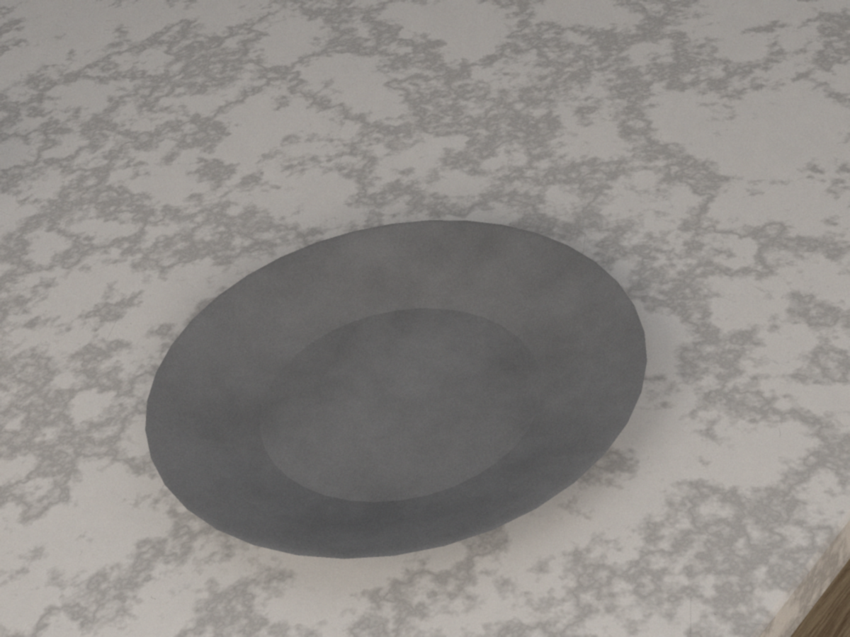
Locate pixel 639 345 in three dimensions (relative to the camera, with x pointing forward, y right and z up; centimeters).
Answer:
(68.4, 10.2, -1.3)

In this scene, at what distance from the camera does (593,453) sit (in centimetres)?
63.4

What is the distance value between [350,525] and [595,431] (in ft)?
0.388

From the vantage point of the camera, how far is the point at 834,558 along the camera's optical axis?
615 millimetres

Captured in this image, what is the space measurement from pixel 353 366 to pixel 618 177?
0.212 m

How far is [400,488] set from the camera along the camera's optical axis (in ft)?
2.178

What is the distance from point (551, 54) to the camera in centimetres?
96.8

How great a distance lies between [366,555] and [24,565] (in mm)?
174

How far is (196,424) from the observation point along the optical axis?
0.705m

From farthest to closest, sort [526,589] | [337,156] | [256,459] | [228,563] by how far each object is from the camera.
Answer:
[337,156], [256,459], [228,563], [526,589]

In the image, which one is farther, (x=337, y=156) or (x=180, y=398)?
(x=337, y=156)

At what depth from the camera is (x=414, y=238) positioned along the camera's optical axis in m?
0.789

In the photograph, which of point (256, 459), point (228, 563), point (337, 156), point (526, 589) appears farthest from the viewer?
point (337, 156)

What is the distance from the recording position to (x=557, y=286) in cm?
74.3

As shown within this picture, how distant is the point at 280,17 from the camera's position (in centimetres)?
108.0

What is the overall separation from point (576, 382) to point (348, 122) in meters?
0.321

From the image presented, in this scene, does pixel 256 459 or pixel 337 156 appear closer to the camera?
pixel 256 459

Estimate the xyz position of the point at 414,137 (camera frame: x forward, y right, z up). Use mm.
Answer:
(913, -7, 115)

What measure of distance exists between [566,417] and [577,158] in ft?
0.782

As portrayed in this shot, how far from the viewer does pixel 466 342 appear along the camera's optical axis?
739mm

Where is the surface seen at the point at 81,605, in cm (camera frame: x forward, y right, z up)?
(64.4, -15.4, -12.9)

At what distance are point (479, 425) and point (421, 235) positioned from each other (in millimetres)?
143
